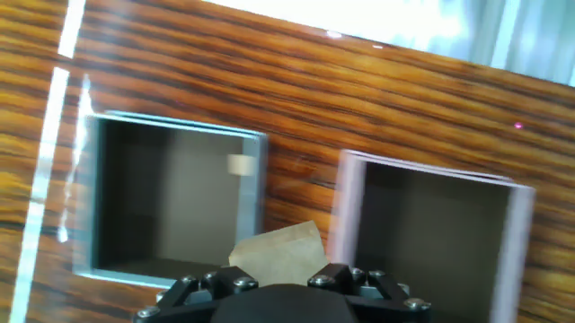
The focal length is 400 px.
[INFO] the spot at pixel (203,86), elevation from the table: 0mm
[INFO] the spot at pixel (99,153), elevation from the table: 70mm
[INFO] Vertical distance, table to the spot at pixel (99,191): 64mm
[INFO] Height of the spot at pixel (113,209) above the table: 30mm
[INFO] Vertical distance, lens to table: 428mm
